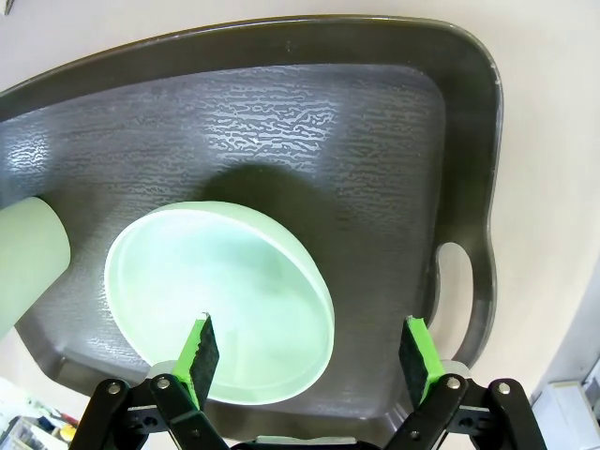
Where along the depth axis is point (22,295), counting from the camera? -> approx. 0.159 m
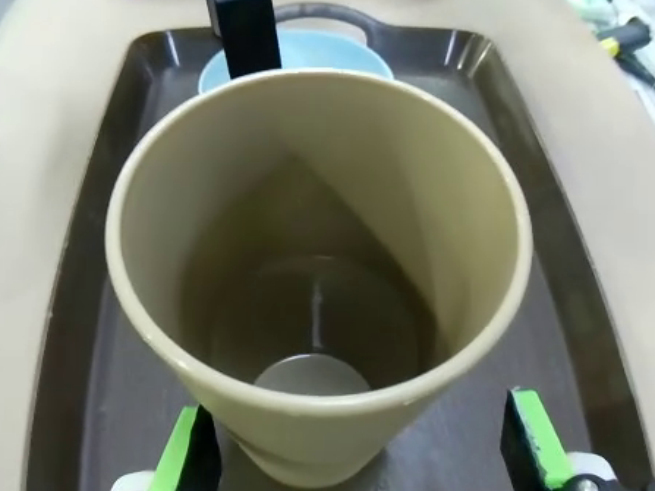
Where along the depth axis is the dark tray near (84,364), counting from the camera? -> approx. 0.246 m
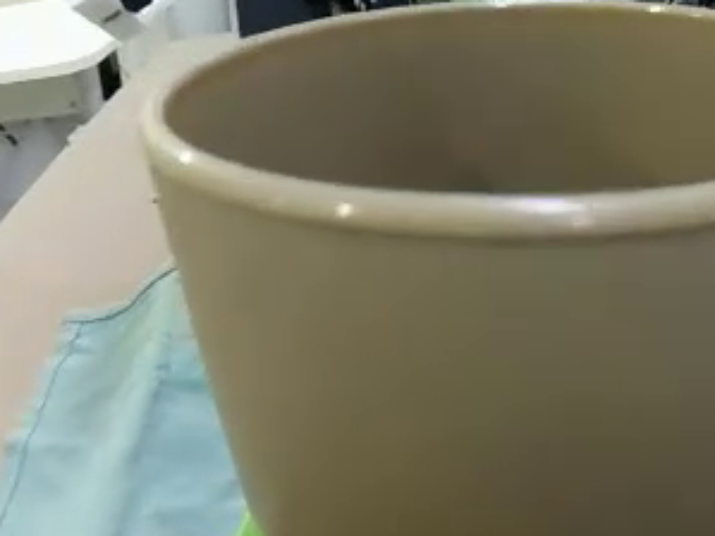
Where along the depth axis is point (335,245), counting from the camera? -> approx. 0.061 m
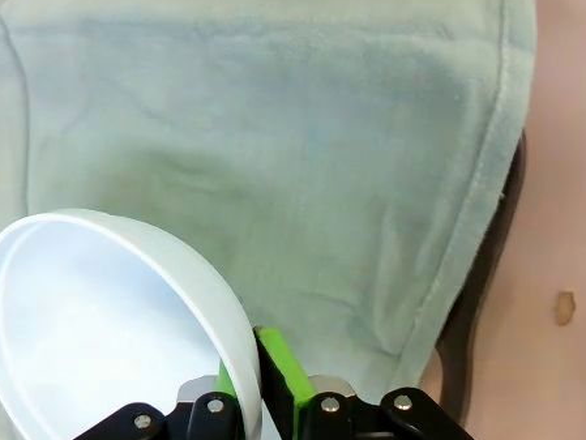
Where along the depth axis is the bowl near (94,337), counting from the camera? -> approx. 0.165 m
